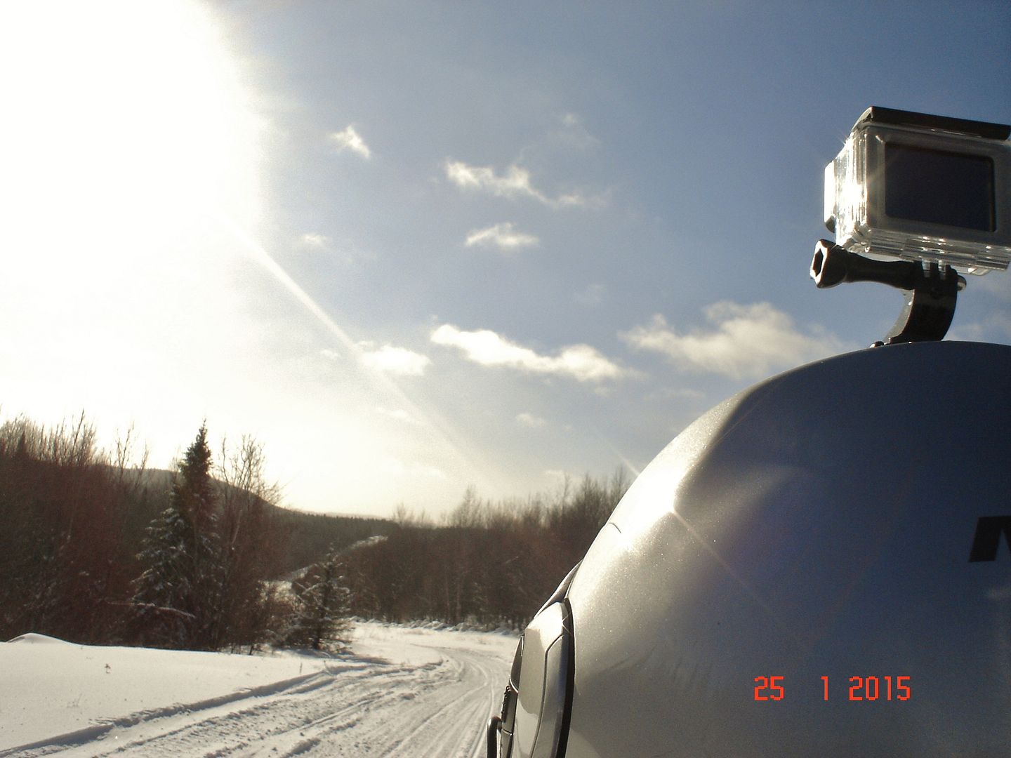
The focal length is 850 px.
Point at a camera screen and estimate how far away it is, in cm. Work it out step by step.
Position in the image: (939, 187)
Edges: (884, 172), (994, 203)
Size in the image = √((994 - 884)² + (203 - 172)²) = 114 px
Real size ≈ 4.3 cm
Distance = focal length × real size / size in the image = 850 × 4.3 / 114 = 32.1 cm
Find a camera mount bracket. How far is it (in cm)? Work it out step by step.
Position in the image: (902, 276)
Edges: (815, 254), (953, 312)
Size in the image = √((953 - 815)² + (312 - 254)²) = 150 px
Real size ≈ 5.6 cm
Distance = focal length × real size / size in the image = 850 × 5.6 / 150 = 31.7 cm
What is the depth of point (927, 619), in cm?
21.0
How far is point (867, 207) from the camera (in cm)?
31.2
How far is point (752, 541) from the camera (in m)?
0.237
